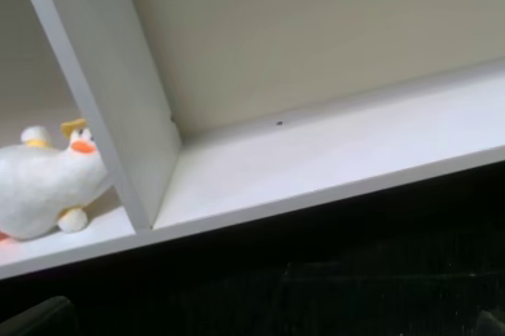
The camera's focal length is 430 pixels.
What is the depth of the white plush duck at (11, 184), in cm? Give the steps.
Physical size: about 7.4 cm
Endpoints: (3, 147), (24, 238)
Size in the image = sqrt((24 - 3)^2 + (238 - 147)^2) = 93 px
Depth = focal length * physical size / size in the image = 430 * 7.4 / 93 = 34.2 cm
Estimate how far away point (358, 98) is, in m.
0.475
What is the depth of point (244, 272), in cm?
39.5
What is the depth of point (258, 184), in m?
0.345
